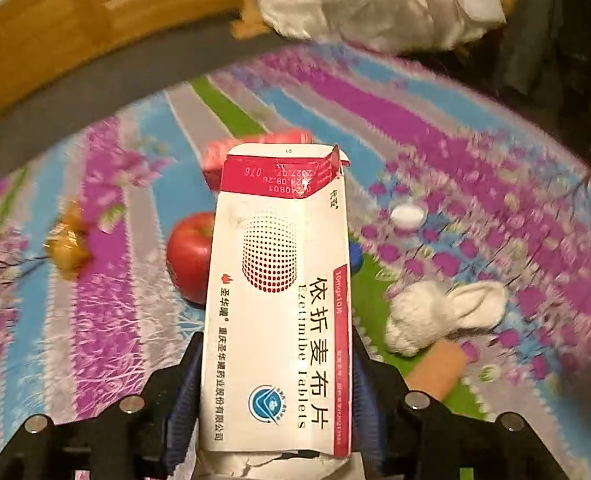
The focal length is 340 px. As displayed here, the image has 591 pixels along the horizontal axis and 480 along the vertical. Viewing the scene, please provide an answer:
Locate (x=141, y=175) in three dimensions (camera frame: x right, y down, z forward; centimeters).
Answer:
(-22.9, -10.0, 45.8)

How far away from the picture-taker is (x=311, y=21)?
2.921ft

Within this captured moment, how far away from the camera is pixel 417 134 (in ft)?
1.412

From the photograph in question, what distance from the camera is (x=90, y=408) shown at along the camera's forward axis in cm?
21.8

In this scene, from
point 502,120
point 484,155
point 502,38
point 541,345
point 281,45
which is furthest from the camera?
point 502,38

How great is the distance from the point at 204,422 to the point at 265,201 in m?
0.082

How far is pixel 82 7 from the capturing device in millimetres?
1030

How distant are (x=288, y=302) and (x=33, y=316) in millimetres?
364

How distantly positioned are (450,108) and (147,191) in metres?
0.478

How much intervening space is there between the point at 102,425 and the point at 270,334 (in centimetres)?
5.7

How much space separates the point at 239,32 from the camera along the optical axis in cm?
97.8

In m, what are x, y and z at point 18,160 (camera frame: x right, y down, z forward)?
(-0.714, -0.222, 0.630)

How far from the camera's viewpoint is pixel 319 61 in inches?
27.43

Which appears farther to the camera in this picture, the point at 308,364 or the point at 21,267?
the point at 21,267

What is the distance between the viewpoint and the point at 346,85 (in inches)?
22.69

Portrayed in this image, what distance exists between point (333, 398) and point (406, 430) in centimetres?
2.7

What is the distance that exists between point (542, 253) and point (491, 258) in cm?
6.6

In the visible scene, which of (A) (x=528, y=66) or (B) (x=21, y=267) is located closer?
(B) (x=21, y=267)

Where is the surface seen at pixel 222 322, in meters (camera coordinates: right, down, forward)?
(-0.023, 0.026, 0.102)

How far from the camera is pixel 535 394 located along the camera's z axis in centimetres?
18.7

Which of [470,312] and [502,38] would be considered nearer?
[470,312]

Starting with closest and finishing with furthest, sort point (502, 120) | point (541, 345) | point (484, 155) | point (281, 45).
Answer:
1. point (541, 345)
2. point (484, 155)
3. point (502, 120)
4. point (281, 45)

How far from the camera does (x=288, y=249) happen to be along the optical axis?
0.117 metres
